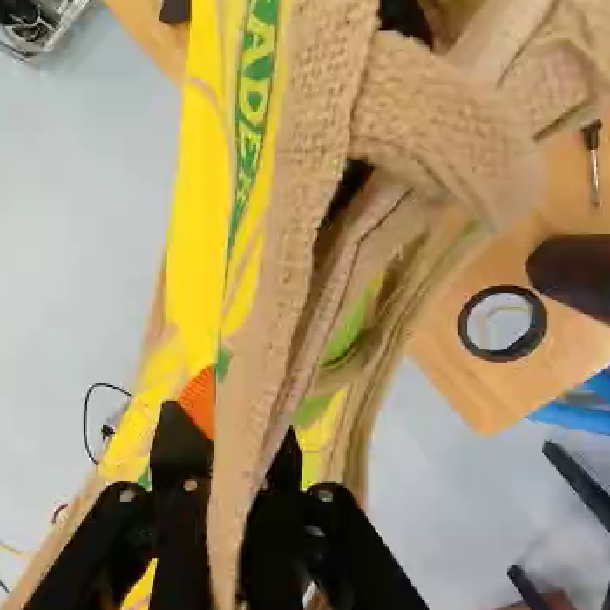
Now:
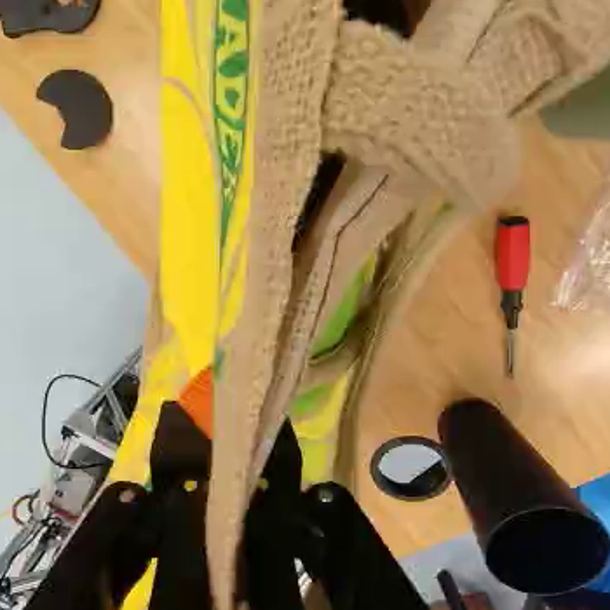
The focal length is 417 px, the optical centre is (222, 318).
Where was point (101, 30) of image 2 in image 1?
out of view
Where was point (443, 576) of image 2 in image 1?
[515, 572]
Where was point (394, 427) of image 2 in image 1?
[484, 279]
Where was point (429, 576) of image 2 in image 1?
[498, 573]
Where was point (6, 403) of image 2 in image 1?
[48, 397]
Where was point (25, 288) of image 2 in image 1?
[72, 276]
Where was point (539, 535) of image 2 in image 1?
out of view
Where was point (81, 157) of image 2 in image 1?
[173, 37]
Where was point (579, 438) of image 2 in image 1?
out of view
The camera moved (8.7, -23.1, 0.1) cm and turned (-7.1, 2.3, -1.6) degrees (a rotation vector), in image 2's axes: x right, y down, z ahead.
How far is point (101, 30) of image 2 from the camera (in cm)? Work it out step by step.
Match in image 1: out of view, so can't triangulate
Depth by eye ≈ 41.0 cm
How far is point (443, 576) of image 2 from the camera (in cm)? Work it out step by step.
Match in image 1: (515, 572)
Lens distortion: small
With the camera's turn undone = (515, 572) rotated by (7.1, -2.3, 1.6) degrees = (467, 507)
Parallax in y = 507 − 576 = -69 px
Pixels from centre = 507 − 318 = 189 px
Depth = (focal length × move down − pixels from centre × move ahead) / parallax = (417 × (-23.1) − 189 × 0.1) / (-69) = (-9632.7 − 18.9) / (-69) = -9651.6 / (-69) = 139.9 cm
